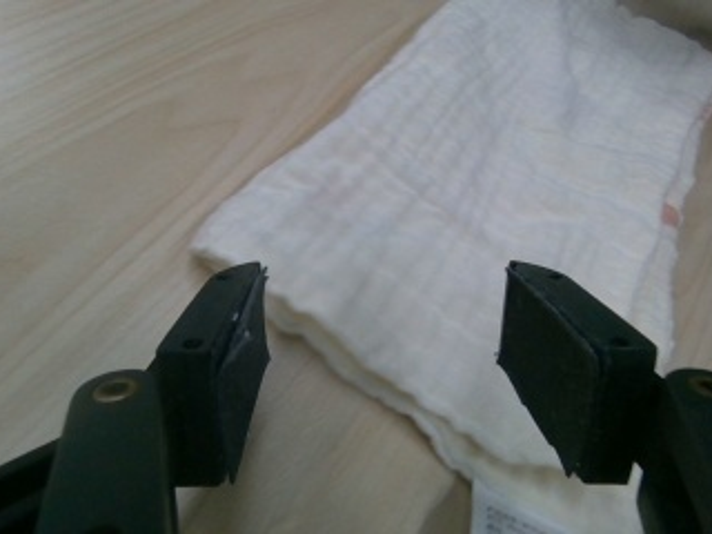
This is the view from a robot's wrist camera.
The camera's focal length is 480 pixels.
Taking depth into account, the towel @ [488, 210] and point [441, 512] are 4 inches apart.
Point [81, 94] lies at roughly 6 inches from the camera.
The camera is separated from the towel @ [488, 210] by 7 inches.
